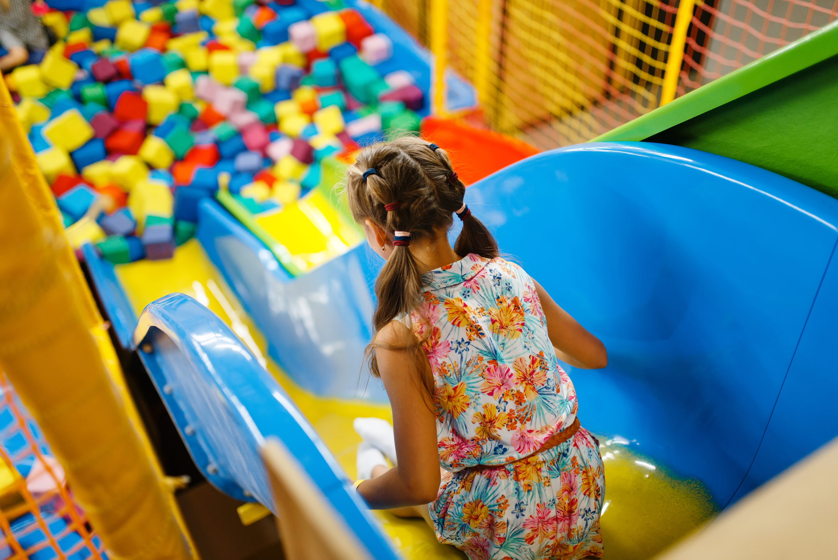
<question>Quick check: width of the yellow foam cube @ 69,130? Report lengths in m.</question>
<answer>0.16</answer>
<question>What distance is the yellow foam cube @ 69,130 from the camera at? Report lengths in m.</question>
<answer>2.59</answer>
